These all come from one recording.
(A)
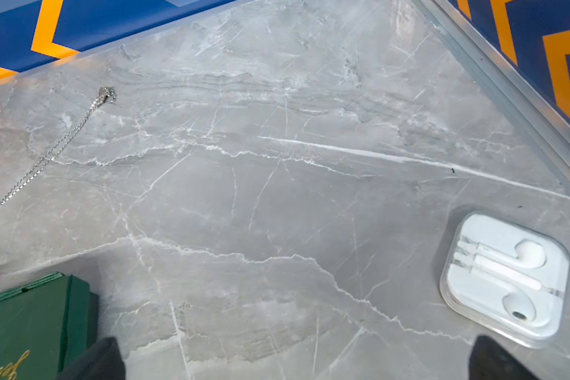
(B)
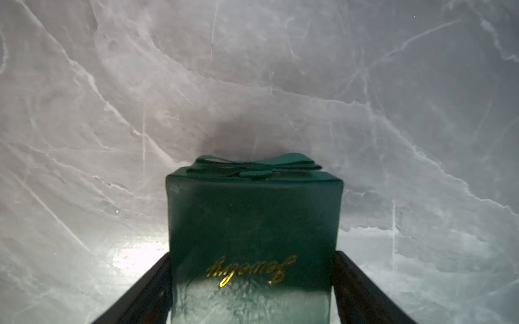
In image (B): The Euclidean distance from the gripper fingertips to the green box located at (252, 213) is 0.029 metres.
